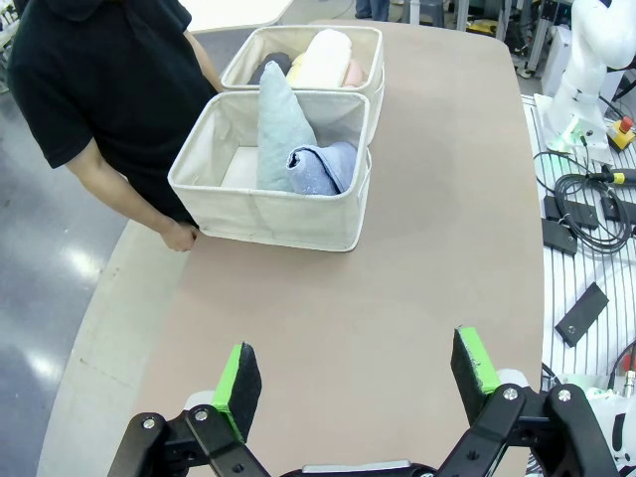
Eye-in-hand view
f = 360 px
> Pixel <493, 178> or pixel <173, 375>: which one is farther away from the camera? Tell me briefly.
pixel <493, 178>
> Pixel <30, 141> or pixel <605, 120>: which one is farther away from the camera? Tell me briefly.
pixel <30, 141>
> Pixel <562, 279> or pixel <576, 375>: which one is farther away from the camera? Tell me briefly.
pixel <562, 279>
